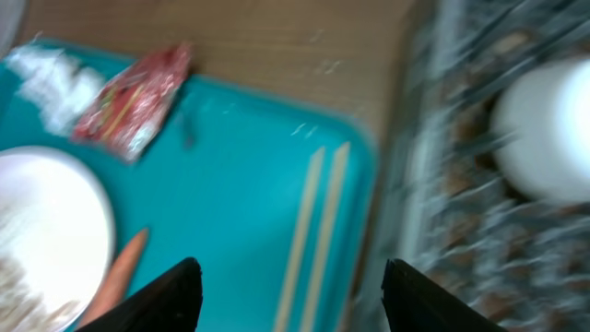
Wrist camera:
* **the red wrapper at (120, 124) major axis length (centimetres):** 12.5
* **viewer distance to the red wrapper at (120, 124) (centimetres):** 29.7
